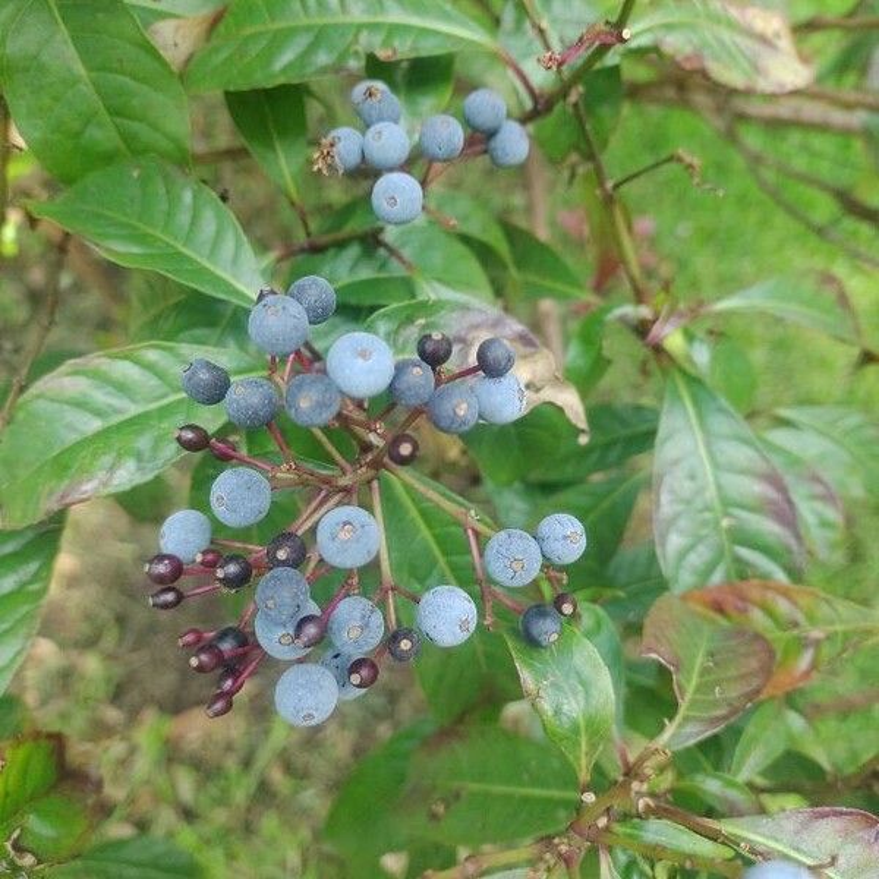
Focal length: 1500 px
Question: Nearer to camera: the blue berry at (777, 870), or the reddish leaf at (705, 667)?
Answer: blue berry

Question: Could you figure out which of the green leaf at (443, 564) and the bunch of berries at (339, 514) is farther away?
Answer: green leaf

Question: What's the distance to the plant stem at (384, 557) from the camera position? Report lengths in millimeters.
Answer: 246

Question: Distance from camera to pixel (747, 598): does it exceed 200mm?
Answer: yep

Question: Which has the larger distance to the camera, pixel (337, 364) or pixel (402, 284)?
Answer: pixel (402, 284)

